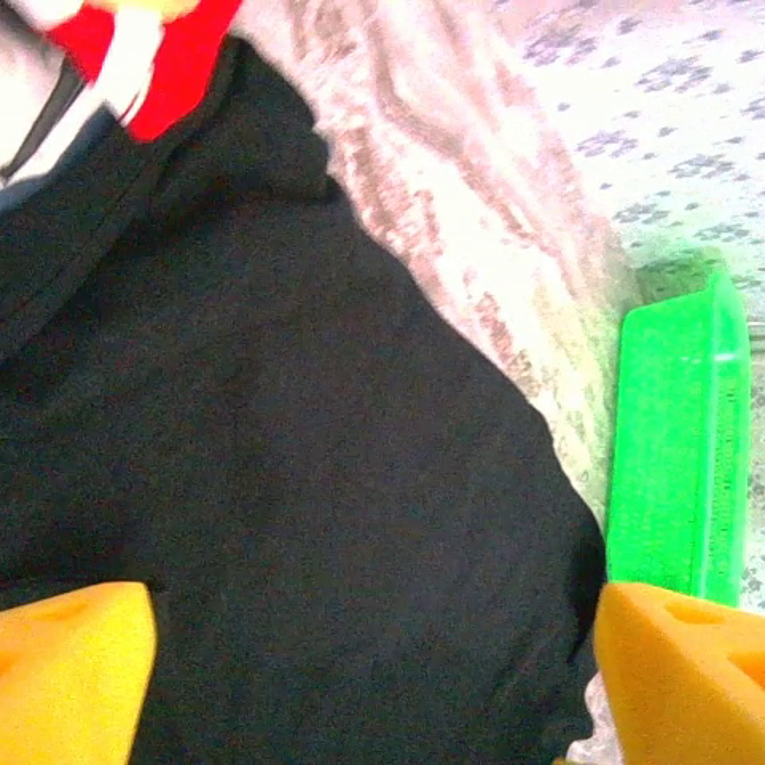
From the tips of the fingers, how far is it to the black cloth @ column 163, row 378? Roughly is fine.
15 centimetres

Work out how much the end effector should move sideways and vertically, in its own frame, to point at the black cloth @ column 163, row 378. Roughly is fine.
left by 7 centimetres / down by 2 centimetres

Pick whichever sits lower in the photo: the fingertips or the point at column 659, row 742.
the point at column 659, row 742

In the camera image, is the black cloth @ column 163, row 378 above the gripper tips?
yes

